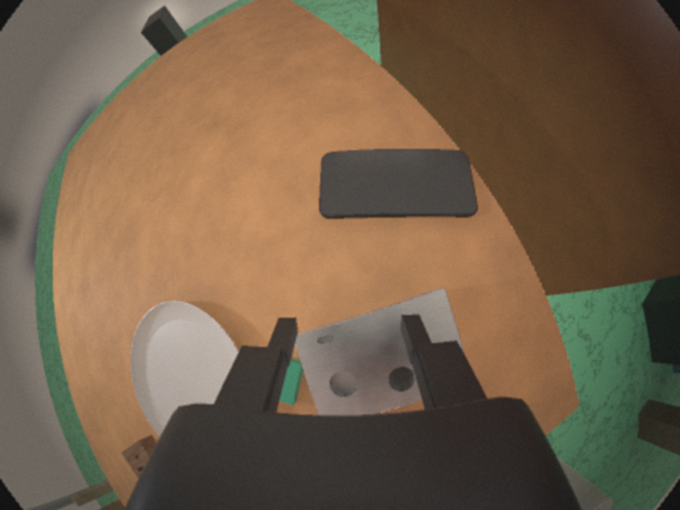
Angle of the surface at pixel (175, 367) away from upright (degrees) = 90
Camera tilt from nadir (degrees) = 14
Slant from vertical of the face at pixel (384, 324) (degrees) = 90
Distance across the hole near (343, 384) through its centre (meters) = 0.019
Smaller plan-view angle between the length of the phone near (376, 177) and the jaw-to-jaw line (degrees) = 2
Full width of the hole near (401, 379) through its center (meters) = 0.018
